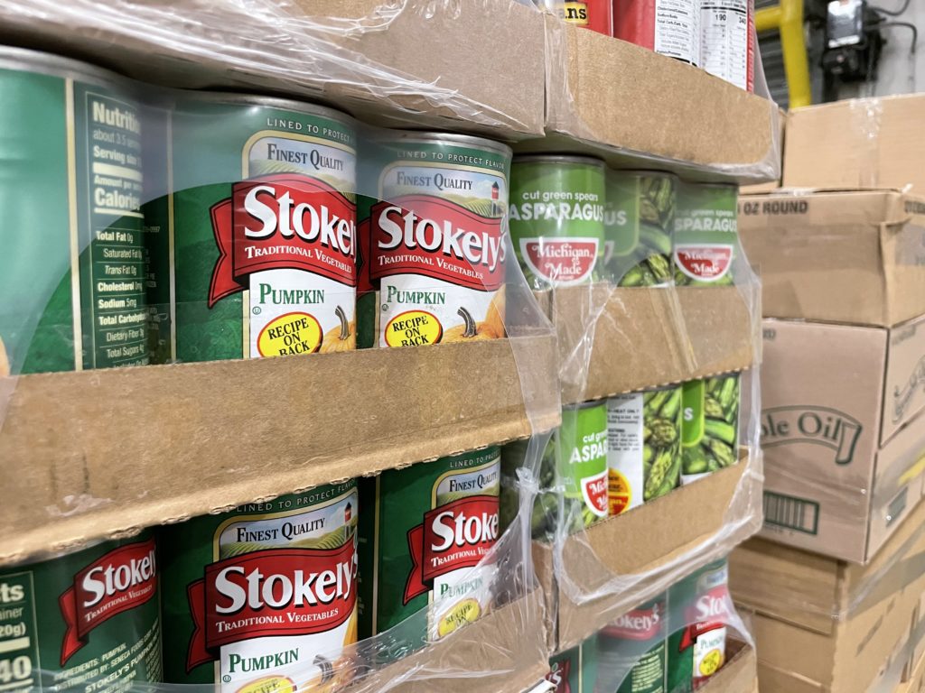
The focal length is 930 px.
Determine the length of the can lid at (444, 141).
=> 2.7 inches
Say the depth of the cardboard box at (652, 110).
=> 21.7 inches
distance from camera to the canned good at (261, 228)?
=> 15.5 inches
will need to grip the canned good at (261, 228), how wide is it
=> 3.4 inches
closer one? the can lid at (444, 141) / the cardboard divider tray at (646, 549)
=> the can lid
